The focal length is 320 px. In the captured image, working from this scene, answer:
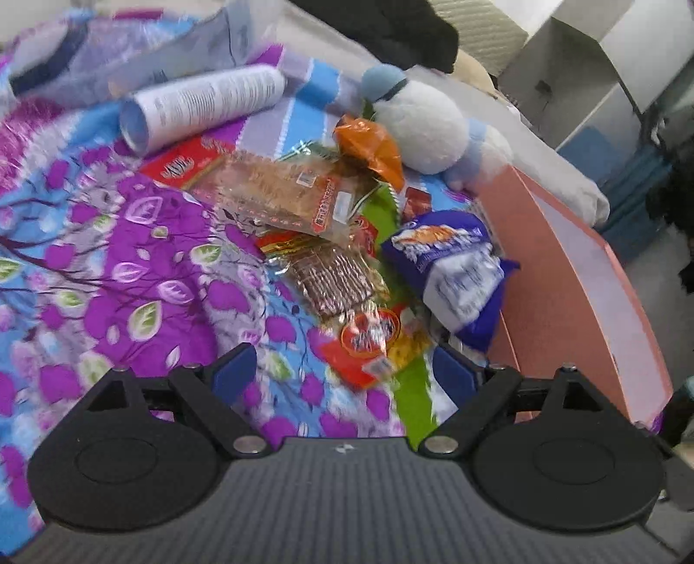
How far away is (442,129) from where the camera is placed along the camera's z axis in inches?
15.04

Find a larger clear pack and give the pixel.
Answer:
[277, 191]

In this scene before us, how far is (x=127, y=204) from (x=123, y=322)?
90 mm

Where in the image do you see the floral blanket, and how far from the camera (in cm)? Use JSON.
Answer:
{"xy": [129, 260], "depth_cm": 17.0}

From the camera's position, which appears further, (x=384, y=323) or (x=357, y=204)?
(x=357, y=204)

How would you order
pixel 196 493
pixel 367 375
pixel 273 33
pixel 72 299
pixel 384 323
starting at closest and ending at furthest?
pixel 196 493, pixel 72 299, pixel 367 375, pixel 384 323, pixel 273 33

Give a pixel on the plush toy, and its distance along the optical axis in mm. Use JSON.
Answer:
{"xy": [420, 126], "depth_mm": 379}

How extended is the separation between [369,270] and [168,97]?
233 mm

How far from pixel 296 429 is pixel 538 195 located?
38.0cm

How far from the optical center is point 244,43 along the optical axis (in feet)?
0.906

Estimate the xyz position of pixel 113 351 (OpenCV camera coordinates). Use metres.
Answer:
(-0.129, 0.043, 0.142)

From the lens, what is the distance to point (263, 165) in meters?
0.277

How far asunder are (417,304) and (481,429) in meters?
0.219

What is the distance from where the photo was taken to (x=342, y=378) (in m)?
0.205

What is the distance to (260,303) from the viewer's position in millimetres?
197

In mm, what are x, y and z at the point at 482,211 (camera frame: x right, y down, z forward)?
(154, -70, 343)

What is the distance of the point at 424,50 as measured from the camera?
69.5cm

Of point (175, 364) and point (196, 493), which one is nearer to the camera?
point (196, 493)

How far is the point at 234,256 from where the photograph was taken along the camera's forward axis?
203 millimetres

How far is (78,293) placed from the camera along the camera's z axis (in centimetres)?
14.5
